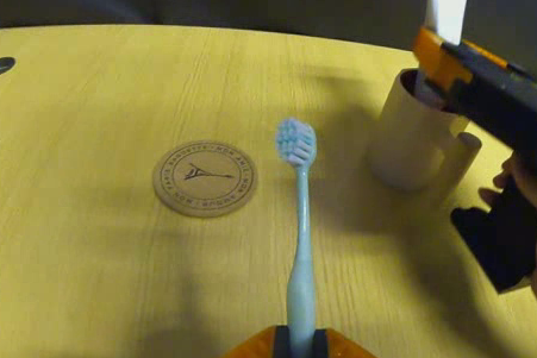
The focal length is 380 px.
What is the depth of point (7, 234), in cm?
22.1
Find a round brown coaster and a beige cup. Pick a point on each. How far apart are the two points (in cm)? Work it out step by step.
Round brown coaster: at (206, 179), depth ≈ 31.0 cm
Beige cup: at (404, 142), depth ≈ 31.8 cm
Gap in the image plane ≈ 17.1 cm
Depth gap = 31.8 - 31.0 = 0.8 cm
Total distance = √(gap in the image plane² + depth gap²) = √(17.1² + 0.8²) = 17.1 cm
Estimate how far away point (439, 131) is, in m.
0.298
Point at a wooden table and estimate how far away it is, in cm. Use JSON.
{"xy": [20, 267], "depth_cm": 20.7}
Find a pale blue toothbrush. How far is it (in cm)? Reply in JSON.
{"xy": [300, 231], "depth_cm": 15.6}
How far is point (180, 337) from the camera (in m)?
0.207
